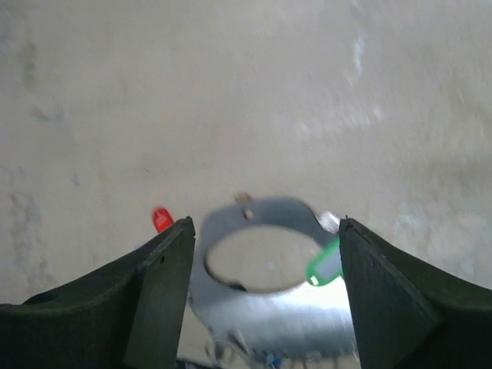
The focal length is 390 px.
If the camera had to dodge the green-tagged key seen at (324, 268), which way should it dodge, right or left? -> Left.
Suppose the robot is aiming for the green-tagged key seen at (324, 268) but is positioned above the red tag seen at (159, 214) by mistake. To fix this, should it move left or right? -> Right.
